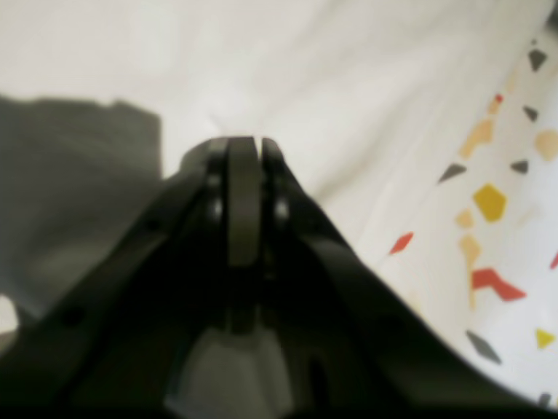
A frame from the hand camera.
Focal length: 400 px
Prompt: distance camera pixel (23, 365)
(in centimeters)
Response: roughly 5.1 cm

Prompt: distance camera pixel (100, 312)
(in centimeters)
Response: roughly 6.2 cm

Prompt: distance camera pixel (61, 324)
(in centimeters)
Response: roughly 5.9 cm

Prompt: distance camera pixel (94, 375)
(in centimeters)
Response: roughly 5.5 cm

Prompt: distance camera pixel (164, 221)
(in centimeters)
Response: roughly 8.5 cm

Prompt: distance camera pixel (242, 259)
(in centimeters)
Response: roughly 10.1 cm

